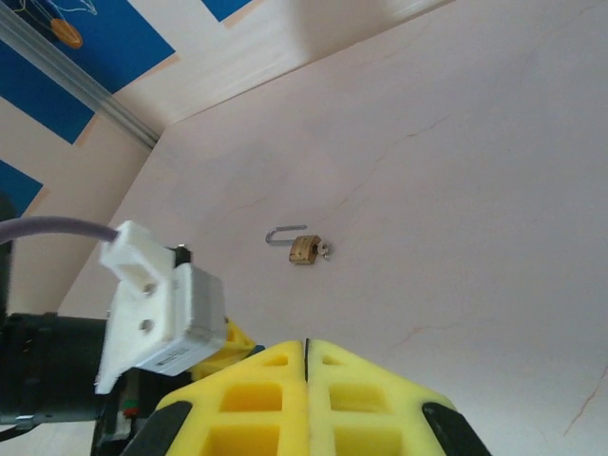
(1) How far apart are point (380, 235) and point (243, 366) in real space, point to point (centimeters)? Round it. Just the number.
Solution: 28
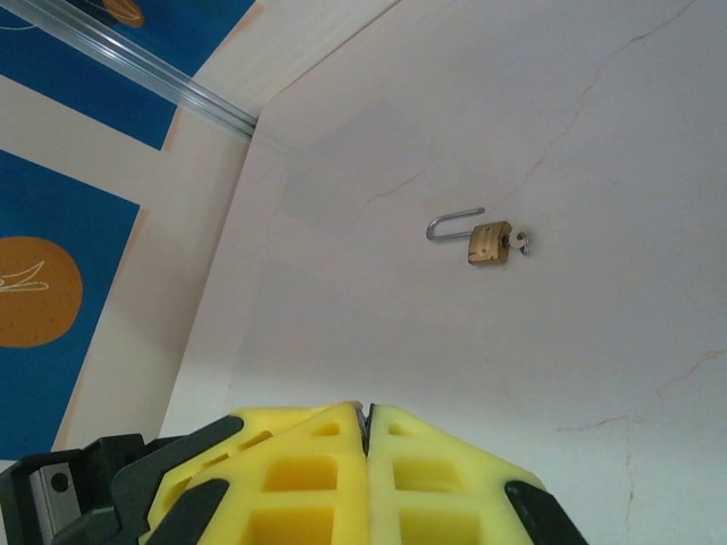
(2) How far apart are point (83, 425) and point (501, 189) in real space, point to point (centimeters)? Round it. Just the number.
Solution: 68
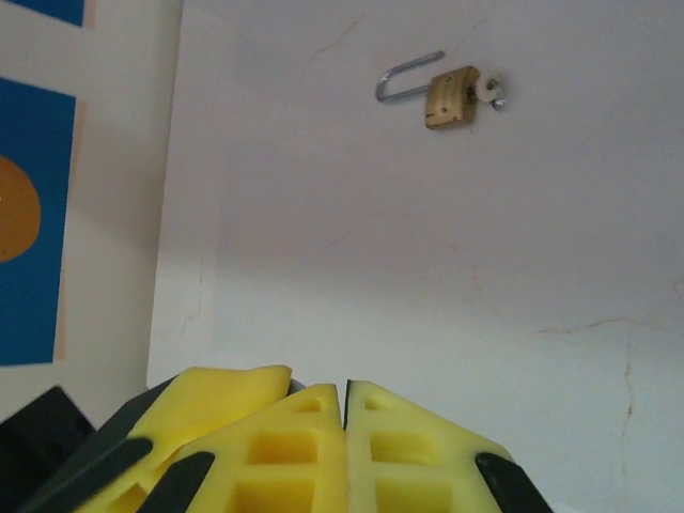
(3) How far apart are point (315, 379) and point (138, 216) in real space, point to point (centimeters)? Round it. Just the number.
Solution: 52
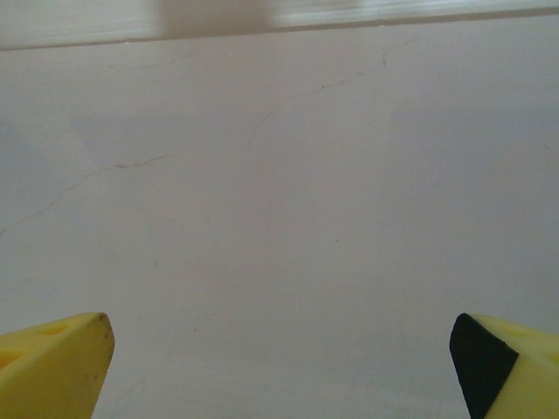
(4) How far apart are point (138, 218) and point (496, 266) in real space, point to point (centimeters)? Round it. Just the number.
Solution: 22
